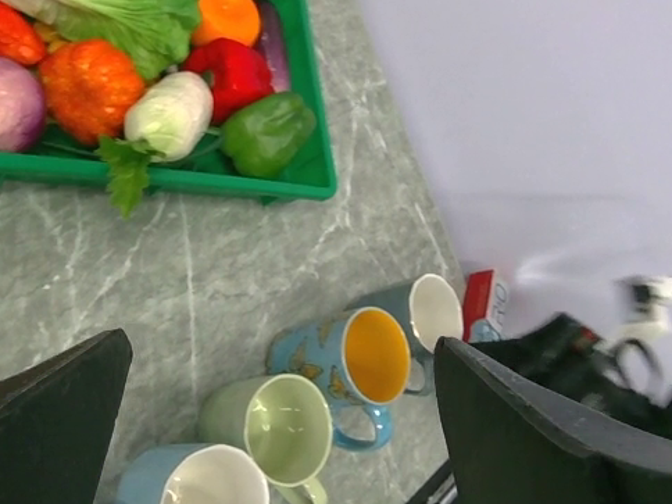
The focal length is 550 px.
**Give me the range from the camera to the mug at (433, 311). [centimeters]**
~57.1 cm.

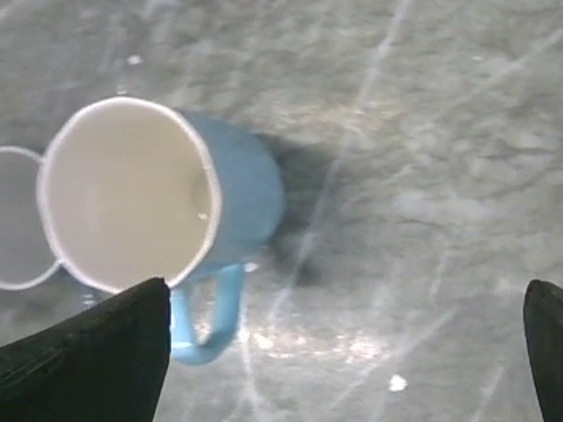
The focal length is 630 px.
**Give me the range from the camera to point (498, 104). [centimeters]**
~32.0 cm.

